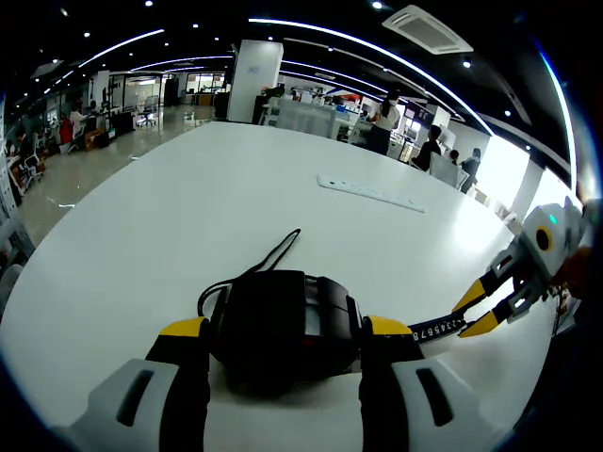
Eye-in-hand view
depth to the tape measure at (282, 299)	8.4 cm
measured depth of point (250, 172)	37.7 cm
farther item, point (399, 225) vs the thin black strap at (275, 254)	Point (399, 225)
distance from point (427, 146) to the tape measure at (282, 299)	329.4 cm
point (238, 137) depth from viewpoint	60.2 cm
range to point (433, 323)	13.9 cm
camera proximity point (427, 146) vs point (344, 258)	Point (344, 258)
